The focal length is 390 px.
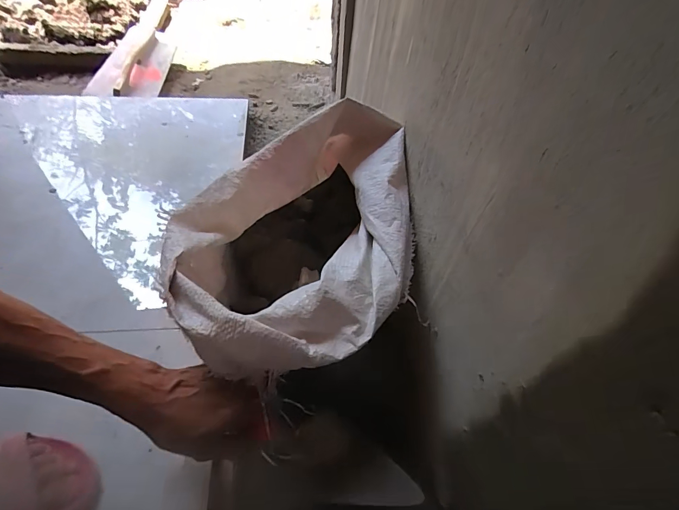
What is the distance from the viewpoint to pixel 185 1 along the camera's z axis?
151.4cm

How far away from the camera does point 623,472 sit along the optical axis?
7.57 inches

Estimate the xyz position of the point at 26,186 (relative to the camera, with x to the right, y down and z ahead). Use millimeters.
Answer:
(-589, -128, 742)

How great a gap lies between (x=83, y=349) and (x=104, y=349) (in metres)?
0.02

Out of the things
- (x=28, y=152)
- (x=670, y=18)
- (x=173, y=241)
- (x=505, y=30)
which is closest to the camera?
(x=670, y=18)

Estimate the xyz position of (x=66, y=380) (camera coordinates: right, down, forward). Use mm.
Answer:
(-226, 104, 326)

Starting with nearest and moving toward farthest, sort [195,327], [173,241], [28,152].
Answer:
[195,327], [173,241], [28,152]

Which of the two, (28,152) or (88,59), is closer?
(28,152)

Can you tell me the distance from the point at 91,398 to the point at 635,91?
1.401ft

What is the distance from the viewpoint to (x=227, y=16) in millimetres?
1611

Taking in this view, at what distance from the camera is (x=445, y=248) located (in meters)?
0.41

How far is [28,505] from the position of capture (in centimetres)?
40.7

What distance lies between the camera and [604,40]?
195mm

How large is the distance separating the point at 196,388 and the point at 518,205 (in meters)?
0.32

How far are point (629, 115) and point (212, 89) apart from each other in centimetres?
115.1

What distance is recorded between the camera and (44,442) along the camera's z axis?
0.46 meters

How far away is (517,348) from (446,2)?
0.33 m

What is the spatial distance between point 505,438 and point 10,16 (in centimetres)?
164.1

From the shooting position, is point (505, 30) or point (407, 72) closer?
point (505, 30)

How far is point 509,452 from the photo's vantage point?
301mm

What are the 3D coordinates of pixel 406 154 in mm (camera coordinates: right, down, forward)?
(86, -129, 508)

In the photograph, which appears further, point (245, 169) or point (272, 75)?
point (272, 75)

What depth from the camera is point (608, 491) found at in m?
0.20
